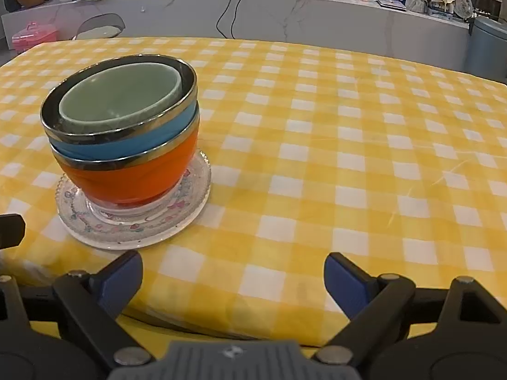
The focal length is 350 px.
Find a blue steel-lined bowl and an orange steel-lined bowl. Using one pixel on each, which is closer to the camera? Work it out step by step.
Blue steel-lined bowl: at (123, 148), depth ≈ 22.4 cm
Orange steel-lined bowl: at (133, 185), depth ≈ 24.8 cm
Compare the depths: 22.4 < 24.8
Answer: blue steel-lined bowl
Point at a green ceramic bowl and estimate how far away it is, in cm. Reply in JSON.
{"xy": [120, 96], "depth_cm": 26.4}
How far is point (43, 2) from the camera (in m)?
1.929
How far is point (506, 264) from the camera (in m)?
0.230
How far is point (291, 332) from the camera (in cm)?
21.9
